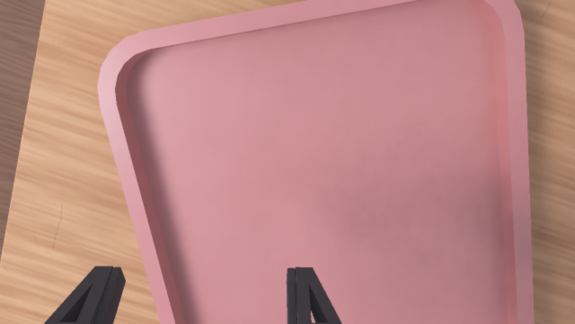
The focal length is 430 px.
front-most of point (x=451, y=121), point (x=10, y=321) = Point (x=451, y=121).
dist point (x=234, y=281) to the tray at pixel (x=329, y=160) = 0.080 meters.
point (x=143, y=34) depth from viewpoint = 0.181 meters.
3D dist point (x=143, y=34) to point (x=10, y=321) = 0.177 meters.
